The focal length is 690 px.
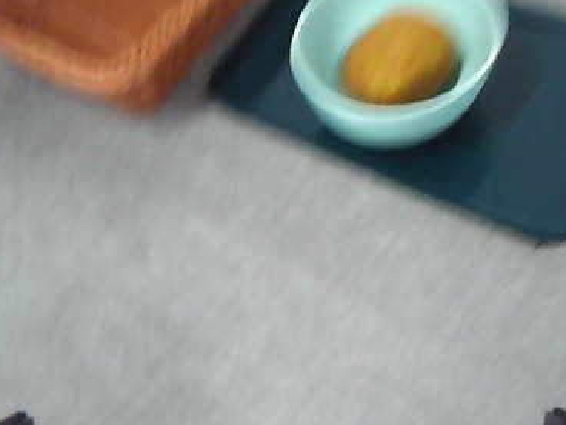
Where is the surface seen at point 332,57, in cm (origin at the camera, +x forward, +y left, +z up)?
(44.0, -3.1, 9.6)

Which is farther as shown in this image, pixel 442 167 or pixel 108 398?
pixel 442 167

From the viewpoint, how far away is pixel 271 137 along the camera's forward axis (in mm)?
464

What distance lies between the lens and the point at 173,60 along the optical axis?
18.61 inches

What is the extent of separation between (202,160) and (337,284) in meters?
0.131

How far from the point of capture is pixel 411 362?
364 mm

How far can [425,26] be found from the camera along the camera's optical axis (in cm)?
41.6

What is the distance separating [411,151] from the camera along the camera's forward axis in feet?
1.423

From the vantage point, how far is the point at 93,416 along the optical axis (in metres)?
0.378

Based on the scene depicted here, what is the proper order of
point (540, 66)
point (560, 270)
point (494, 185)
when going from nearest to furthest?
point (560, 270), point (494, 185), point (540, 66)

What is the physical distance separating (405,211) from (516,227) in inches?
2.51

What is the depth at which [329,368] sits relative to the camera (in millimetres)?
370

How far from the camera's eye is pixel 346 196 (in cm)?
42.9

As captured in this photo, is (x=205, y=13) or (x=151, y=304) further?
(x=205, y=13)

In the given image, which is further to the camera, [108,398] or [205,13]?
[205,13]

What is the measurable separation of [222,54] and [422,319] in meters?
0.248

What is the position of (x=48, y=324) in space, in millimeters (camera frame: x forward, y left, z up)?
(415, 141, -67)

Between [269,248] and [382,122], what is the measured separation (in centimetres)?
10.0

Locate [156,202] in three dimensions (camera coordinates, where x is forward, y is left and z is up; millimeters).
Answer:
(451, 82, 6)

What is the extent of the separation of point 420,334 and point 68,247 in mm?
228

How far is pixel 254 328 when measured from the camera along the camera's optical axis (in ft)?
1.280

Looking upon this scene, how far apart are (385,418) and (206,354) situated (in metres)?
0.106

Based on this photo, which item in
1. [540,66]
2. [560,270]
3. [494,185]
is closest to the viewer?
[560,270]
